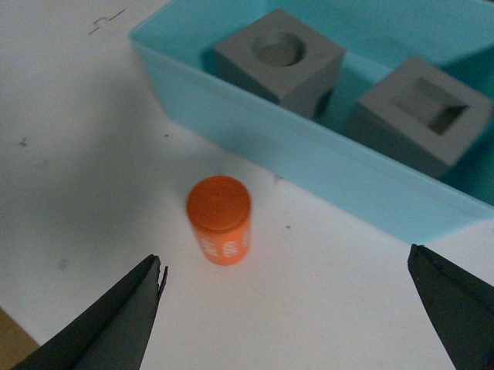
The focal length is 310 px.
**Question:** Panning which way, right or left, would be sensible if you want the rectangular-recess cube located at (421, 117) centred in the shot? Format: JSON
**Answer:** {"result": "right"}

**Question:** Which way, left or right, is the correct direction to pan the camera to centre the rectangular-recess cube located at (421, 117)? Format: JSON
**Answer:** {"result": "right"}

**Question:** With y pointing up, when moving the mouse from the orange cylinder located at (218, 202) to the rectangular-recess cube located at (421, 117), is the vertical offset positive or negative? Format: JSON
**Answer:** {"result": "positive"}

